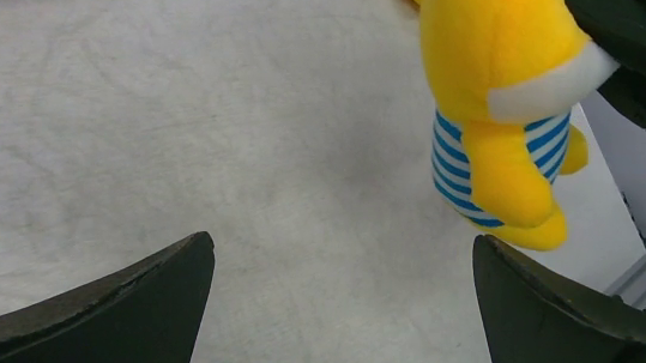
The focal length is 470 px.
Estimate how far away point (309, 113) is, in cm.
42.2
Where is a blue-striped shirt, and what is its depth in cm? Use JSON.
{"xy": [548, 134], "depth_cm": 22.1}
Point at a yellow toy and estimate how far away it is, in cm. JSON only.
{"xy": [511, 62], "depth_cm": 18.2}
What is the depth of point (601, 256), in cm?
61.9
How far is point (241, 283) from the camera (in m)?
0.342
